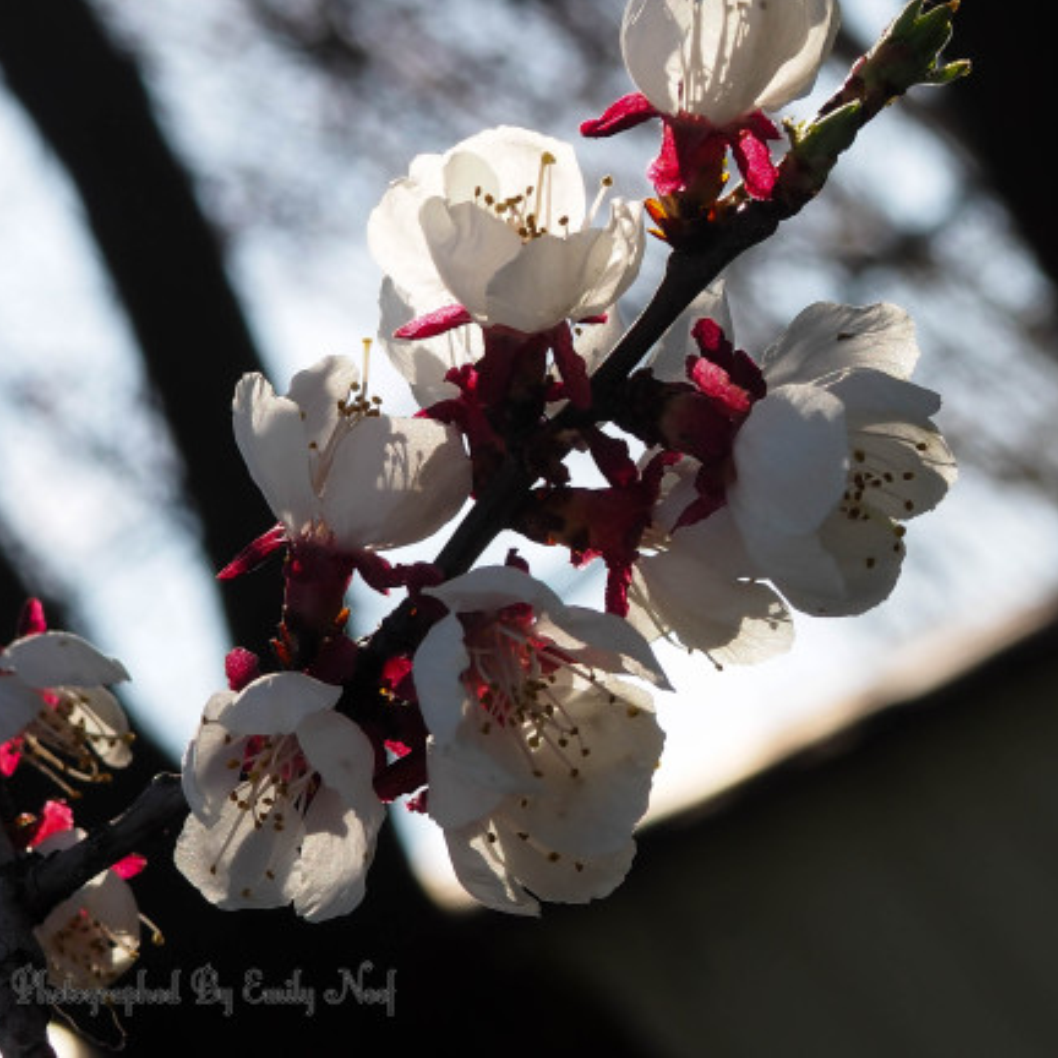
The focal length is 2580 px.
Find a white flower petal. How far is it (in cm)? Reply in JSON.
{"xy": [596, 772], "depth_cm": 21.1}
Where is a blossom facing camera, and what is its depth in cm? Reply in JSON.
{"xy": [535, 740], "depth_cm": 21.1}
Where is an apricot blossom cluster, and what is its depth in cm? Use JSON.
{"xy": [500, 444], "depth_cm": 21.3}
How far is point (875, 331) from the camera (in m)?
0.224
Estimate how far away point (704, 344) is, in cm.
21.6
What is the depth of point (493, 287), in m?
0.209
